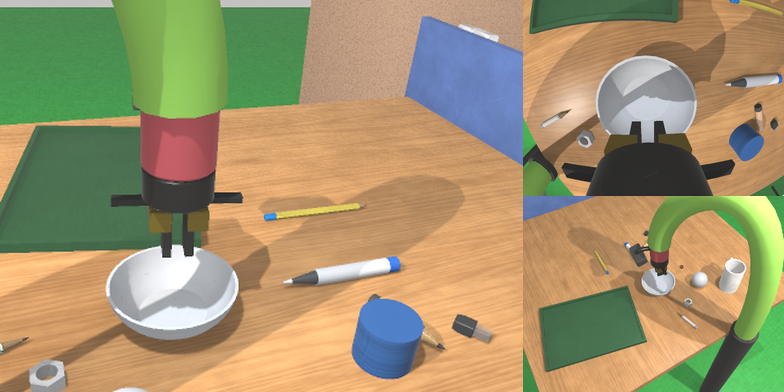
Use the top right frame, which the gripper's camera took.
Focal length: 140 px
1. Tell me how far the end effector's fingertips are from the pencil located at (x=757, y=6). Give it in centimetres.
25
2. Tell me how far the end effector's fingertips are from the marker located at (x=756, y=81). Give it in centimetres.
18
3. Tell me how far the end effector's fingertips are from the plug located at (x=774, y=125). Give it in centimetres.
28
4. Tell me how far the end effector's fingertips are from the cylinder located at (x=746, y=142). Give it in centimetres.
17
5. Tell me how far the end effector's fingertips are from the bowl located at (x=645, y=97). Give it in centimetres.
7
